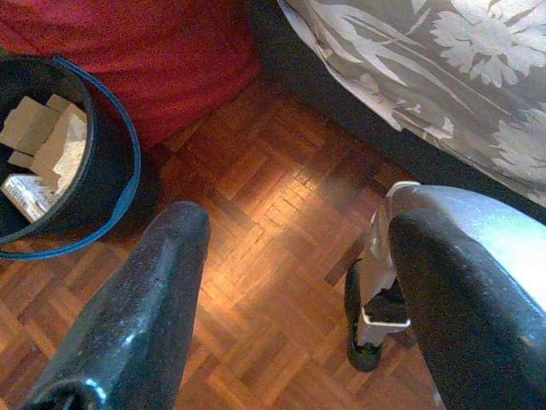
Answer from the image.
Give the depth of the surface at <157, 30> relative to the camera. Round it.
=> 20 inches
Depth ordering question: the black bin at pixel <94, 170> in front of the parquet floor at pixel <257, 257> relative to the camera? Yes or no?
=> yes
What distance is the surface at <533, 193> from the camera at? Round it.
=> 15 inches
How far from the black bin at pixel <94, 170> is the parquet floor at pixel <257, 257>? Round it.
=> 13 inches
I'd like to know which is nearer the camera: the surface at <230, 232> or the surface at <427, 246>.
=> the surface at <427, 246>
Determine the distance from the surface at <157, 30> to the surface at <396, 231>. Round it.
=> 21 inches
